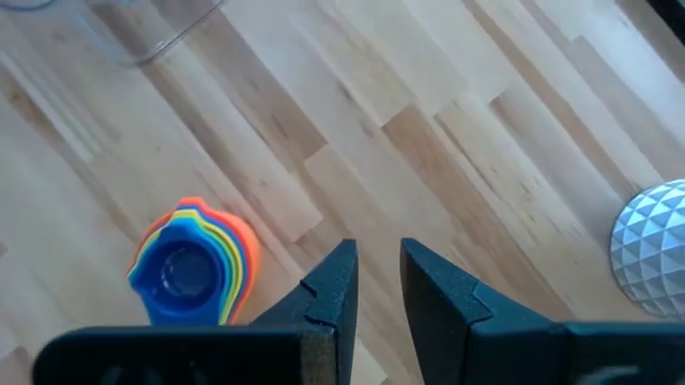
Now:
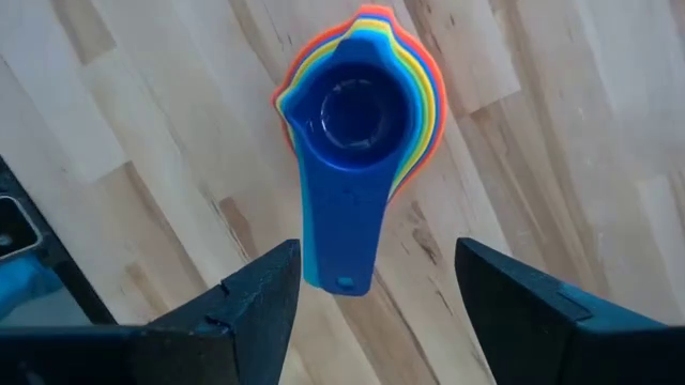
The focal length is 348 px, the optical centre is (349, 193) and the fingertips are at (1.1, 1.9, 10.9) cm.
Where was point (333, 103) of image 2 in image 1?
[172, 266]
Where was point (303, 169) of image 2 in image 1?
[151, 320]
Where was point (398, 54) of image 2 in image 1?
[205, 229]
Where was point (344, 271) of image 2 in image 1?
out of view
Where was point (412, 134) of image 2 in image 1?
[223, 280]
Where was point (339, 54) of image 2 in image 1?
[162, 238]
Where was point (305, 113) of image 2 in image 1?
[148, 282]
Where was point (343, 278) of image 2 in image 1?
out of view
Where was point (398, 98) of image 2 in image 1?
[209, 258]
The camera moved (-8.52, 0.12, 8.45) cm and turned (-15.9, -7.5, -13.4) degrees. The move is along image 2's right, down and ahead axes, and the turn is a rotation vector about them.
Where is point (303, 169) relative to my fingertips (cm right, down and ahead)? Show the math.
In image 1: (151, 320)
Lens distortion: small
Corrected for the turn = (151, 320) rotated by (15.9, 7.5, 13.4) degrees = (203, 176)
Shift in x = 203 − 303 = -100 px
Pixels from centre = 203 − 349 = -146 px
Depth = (focal length × move right − pixels from centre × move ahead) / shift = (348 × (-8.52) − (-146) × 8.45) / (-100) = (-2964.96 − (-1233.7)) / (-100) = -1731.26 / (-100) = 17.3 cm
Right of the camera = (x − centre x) × depth / focal length = (303 − 349) × 17.3 / 348 = -2.3 cm
Down from the camera = (y − centre y) × depth / focal length = (169 − 193) × 17.3 / 348 = -1.2 cm
From the fingertips = (right, down, depth) − fingertips = (-2.3, -1.2, 17.3) − (1.1, 1.9, 10.9) = (-3.4, -3.1, 6.4) cm
Between the fingers? no
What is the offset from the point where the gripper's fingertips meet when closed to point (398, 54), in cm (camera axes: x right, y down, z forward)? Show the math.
In image 1: (205, 229)
Lens distortion: small
Corrected for the turn = (205, 229) rotated by (15.9, 7.5, 13.4) degrees = (260, 104)
Shift in x = 260 − 398 = -138 px
Pixels from centre = 260 − 349 = -89 px
Depth = (focal length × move right − pixels from centre × move ahead) / shift = (348 × (-8.52) − (-89) × 8.45) / (-138) = (-2964.96 − (-752.05)) / (-138) = -2212.91 / (-138) = 16.0 cm
Right of the camera = (x − centre x) × depth / focal length = (398 − 349) × 16.0 / 348 = 2.3 cm
Down from the camera = (y − centre y) × depth / focal length = (54 − 193) × 16.0 / 348 = -6.4 cm
From the fingertips = (right, down, depth) − fingertips = (2.3, -6.4, 16.0) − (1.1, 1.9, 10.9) = (1.2, -8.3, 5.1) cm
Between the fingers? no
